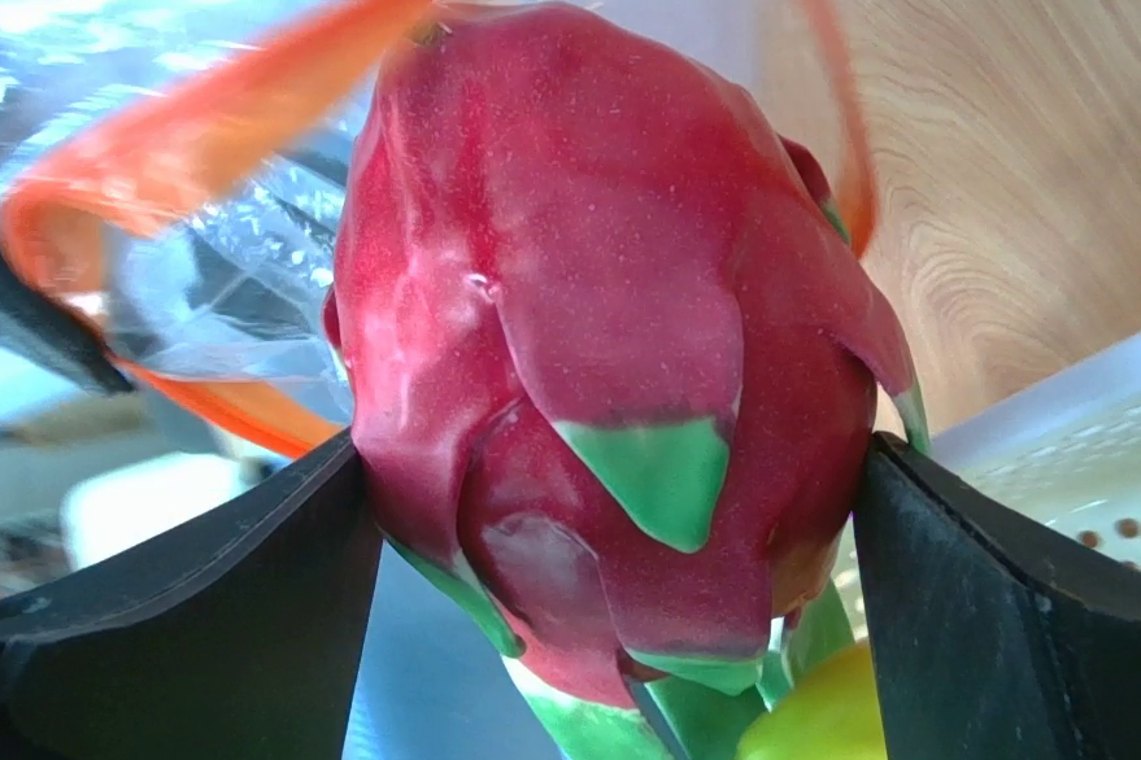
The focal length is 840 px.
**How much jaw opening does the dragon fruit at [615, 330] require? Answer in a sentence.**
It's about 8 cm across.

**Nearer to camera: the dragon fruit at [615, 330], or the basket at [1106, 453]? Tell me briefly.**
Should be the dragon fruit.

